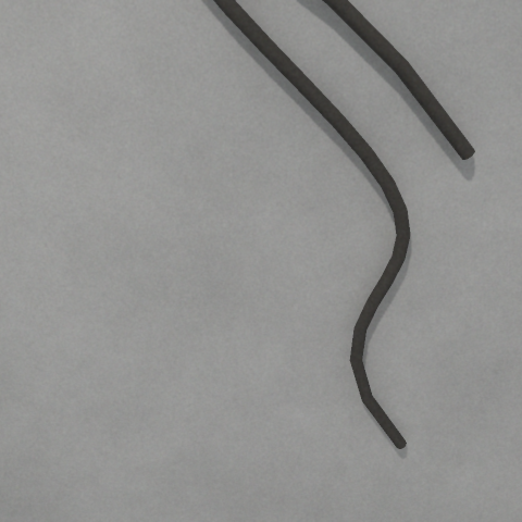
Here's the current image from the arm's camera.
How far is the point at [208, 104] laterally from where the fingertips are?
16 millimeters left, approximately.
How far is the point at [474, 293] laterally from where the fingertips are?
71 millimeters right, approximately.
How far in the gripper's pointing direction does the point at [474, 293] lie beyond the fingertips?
About 114 millimeters, forward only.
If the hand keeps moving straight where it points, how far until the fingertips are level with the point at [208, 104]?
Still 117 millimeters.
